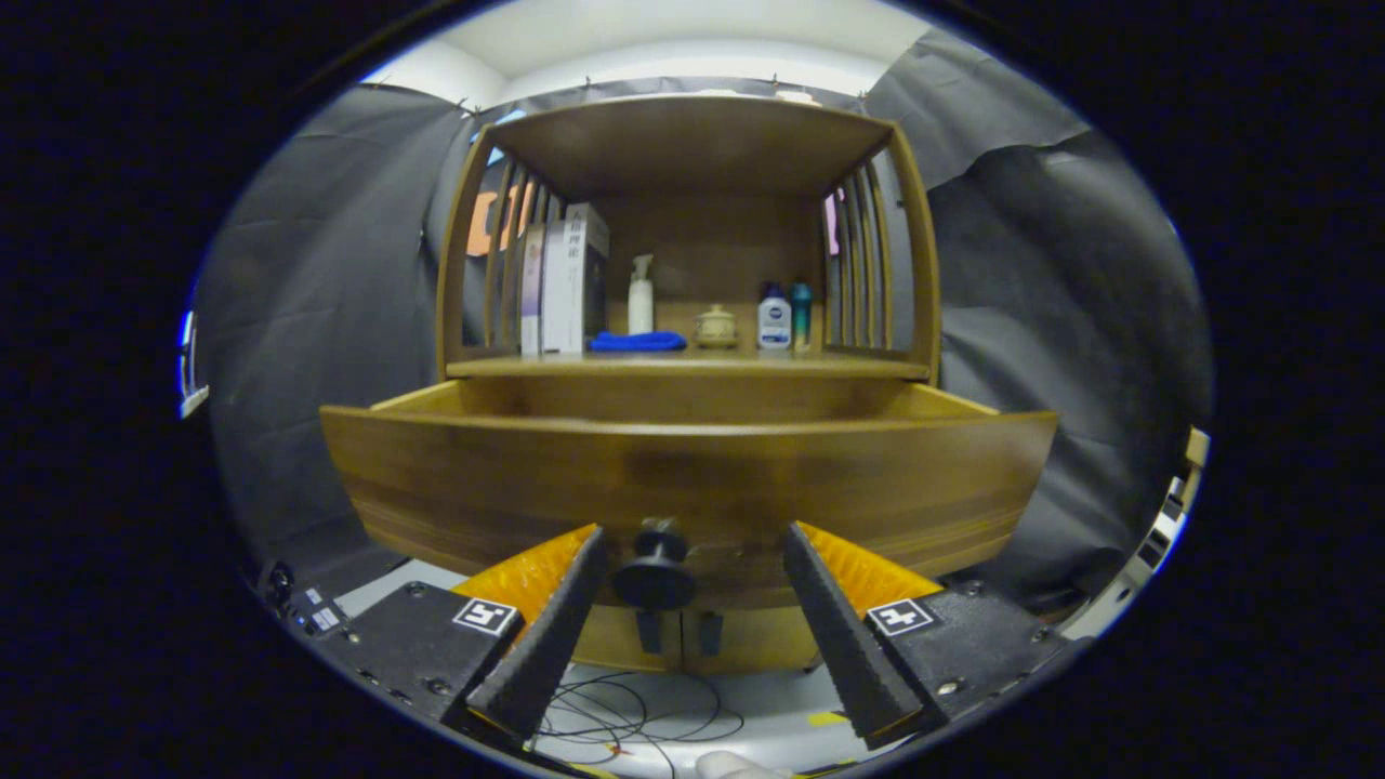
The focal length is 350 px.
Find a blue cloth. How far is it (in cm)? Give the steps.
Pixel: (636, 342)
Edges: (589, 342), (686, 342)
Apparent size = 686 - 589 = 97 px
Physical size ≈ 14.8 cm
Depth = focal length * physical size / apparent size = 350 * 14.8 / 97 = 53.4 cm
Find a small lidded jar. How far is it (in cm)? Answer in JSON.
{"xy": [715, 326], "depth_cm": 57.2}
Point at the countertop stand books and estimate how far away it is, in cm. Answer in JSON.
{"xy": [563, 281], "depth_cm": 46.9}
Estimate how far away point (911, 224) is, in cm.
29.4
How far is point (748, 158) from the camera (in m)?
0.430
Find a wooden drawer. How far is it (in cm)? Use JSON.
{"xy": [693, 476], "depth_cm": 14.6}
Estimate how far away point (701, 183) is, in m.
0.533
